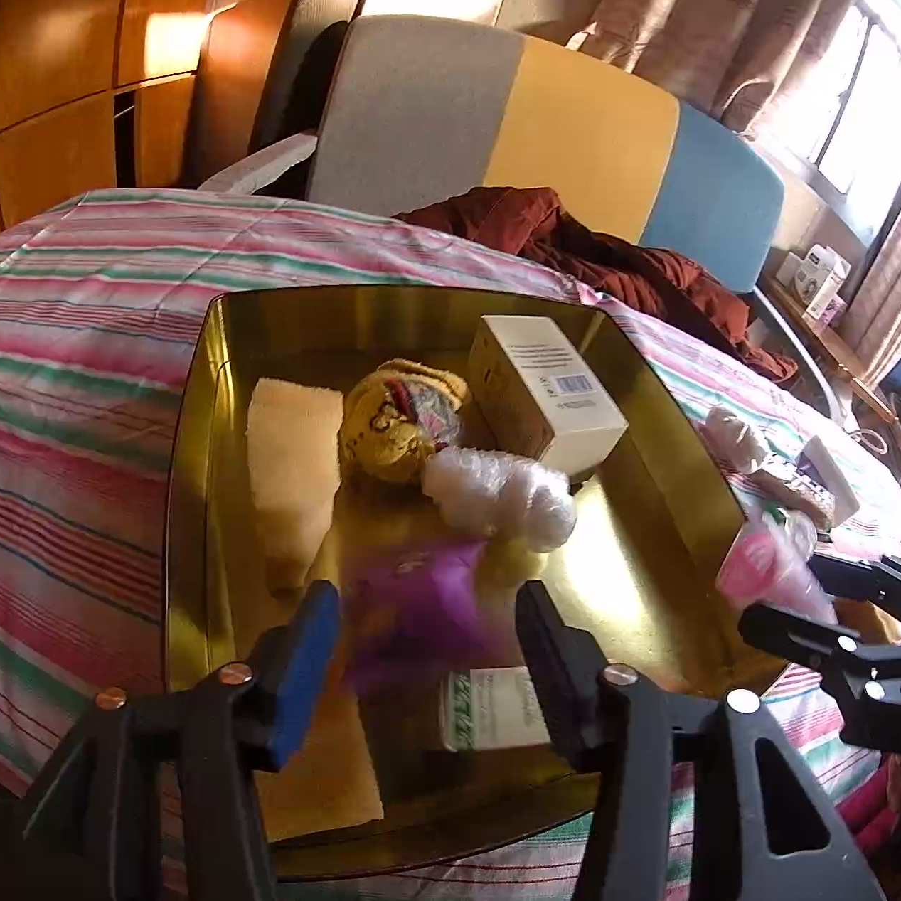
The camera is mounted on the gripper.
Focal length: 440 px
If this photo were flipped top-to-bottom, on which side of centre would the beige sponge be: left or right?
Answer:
left
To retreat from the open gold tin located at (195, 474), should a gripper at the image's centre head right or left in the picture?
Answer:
right
